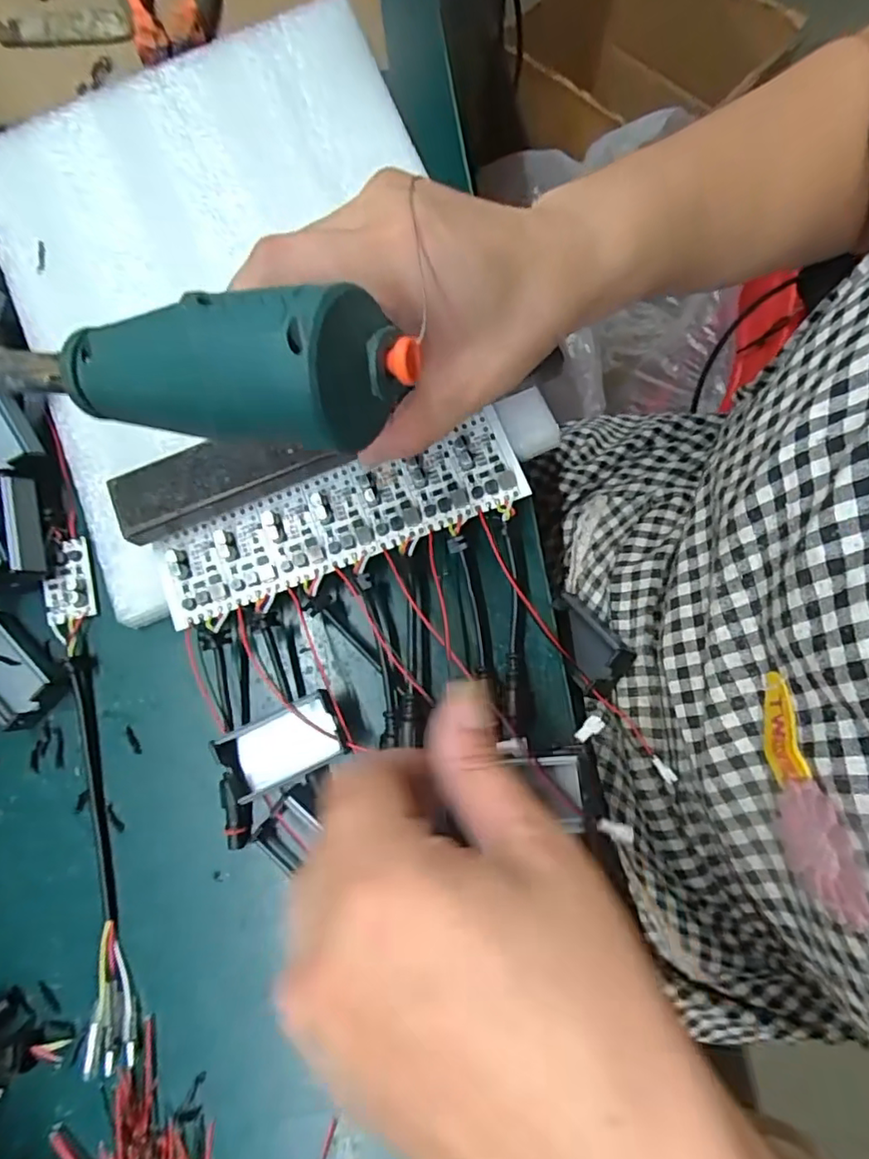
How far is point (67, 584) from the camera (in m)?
0.279
